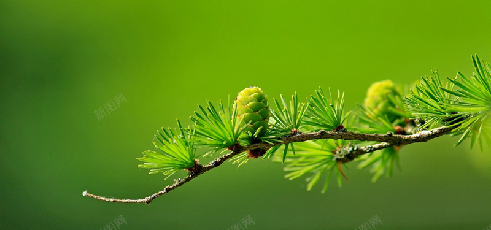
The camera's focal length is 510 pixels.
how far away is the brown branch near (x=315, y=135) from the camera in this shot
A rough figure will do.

24 cm

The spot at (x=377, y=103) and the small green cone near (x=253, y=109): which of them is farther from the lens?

the spot at (x=377, y=103)

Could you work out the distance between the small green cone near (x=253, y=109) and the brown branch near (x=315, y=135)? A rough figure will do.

3 cm

